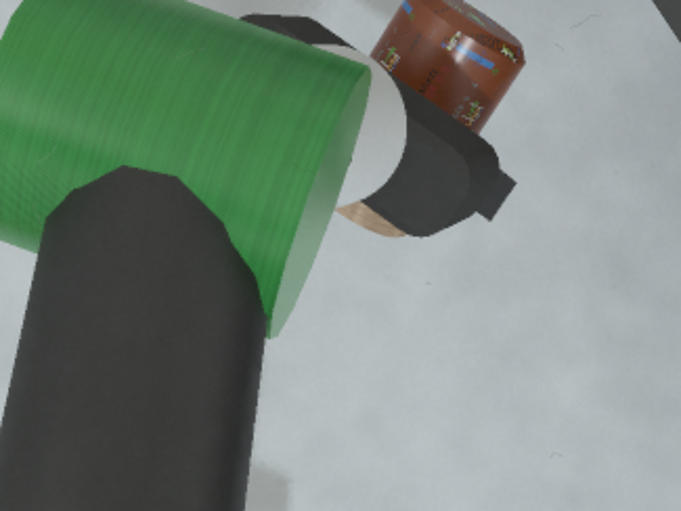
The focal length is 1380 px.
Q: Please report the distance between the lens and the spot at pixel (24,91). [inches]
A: That's 15.5 inches.
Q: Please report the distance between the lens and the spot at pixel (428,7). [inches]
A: That's 25.3 inches.
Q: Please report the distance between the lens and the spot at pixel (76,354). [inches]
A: That's 14.4 inches.
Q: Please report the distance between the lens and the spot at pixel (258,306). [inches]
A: That's 15.7 inches.
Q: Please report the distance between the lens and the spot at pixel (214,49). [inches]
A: That's 15.9 inches.
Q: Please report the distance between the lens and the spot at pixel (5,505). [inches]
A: That's 13.9 inches.
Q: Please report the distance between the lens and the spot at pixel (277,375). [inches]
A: 35.4 inches or so.
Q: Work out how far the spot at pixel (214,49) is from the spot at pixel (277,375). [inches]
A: About 20.2 inches.
